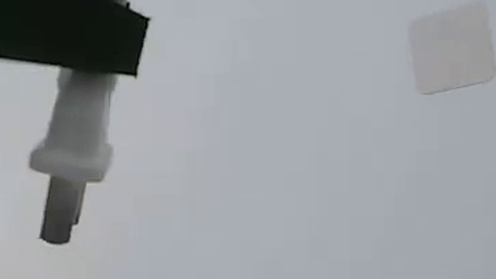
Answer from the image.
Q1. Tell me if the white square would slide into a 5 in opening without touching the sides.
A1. Yes.

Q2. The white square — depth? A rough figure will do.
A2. The white square sits about 17 in away.

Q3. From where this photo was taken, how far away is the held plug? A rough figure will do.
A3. Estimated at 4 in.

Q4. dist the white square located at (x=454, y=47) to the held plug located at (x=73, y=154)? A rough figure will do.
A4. Around 15 in.

